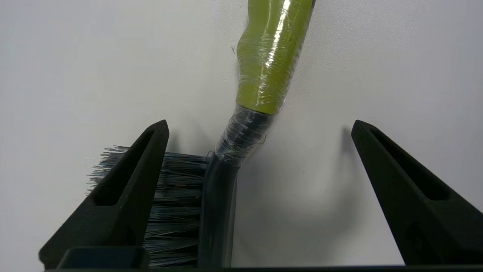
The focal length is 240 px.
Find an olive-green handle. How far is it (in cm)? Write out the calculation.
Position in the image: (270, 42)
Edge pixels: (238, 44), (297, 58)
Apparent size = √((297 − 238)² + (58 − 44)²) = 61 px
Real size ≈ 2.7 cm
Distance = focal length × real size / apparent size = 240 × 2.7 / 61 = 10.6 cm
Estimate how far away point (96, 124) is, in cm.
16.0
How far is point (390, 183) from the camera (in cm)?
9.0
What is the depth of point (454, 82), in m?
0.12
